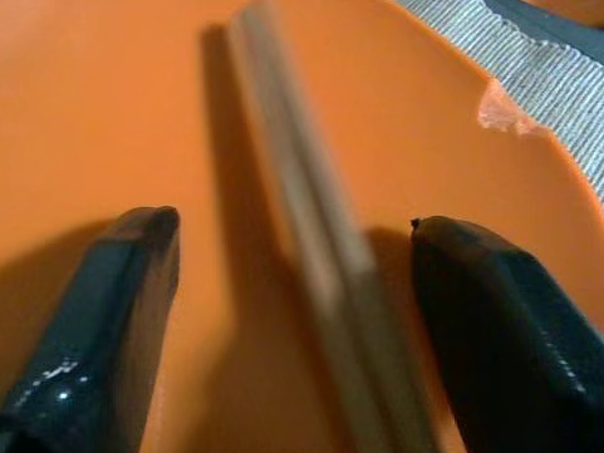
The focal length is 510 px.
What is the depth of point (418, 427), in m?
0.084
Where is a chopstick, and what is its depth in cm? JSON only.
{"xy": [364, 346], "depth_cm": 9.1}
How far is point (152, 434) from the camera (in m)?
0.085
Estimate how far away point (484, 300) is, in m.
0.073
